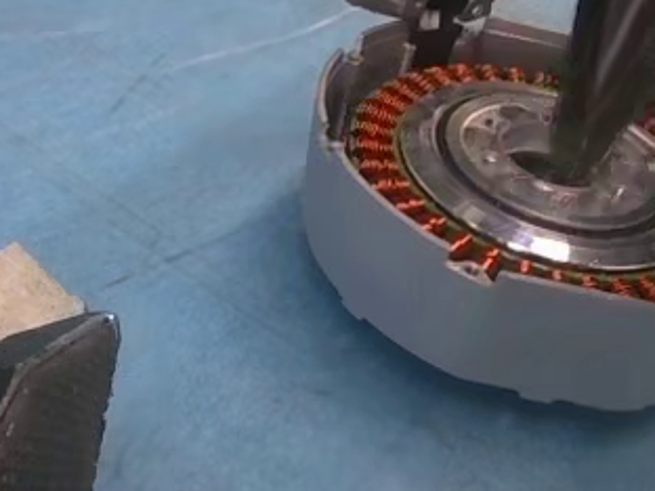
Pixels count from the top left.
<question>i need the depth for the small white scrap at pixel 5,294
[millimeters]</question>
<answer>146 millimeters</answer>
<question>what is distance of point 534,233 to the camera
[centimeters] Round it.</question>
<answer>14 centimeters</answer>
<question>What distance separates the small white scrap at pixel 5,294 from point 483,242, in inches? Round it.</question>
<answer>3 inches</answer>
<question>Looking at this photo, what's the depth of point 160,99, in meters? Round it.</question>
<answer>0.20 meters</answer>
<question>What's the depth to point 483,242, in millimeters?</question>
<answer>133 millimeters</answer>
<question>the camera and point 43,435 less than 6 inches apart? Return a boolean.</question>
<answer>true</answer>
